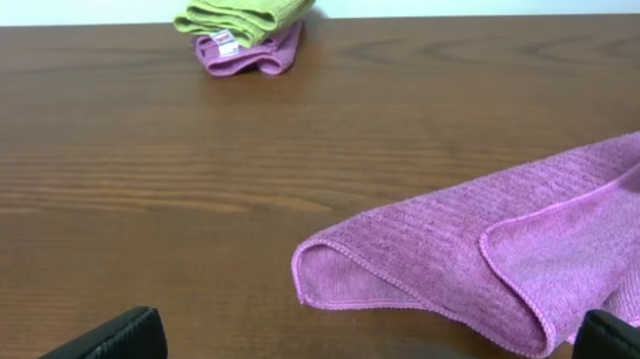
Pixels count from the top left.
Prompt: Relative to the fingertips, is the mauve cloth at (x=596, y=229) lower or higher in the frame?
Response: higher

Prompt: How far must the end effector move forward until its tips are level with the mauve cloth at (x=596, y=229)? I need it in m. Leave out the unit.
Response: 0.171

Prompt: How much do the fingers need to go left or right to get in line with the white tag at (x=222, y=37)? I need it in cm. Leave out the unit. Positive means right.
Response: -14.8

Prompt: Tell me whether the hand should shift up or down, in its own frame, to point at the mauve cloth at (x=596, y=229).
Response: down

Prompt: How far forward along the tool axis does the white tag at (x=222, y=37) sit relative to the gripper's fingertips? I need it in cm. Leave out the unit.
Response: 40.2

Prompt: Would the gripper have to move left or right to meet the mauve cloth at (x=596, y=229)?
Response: right

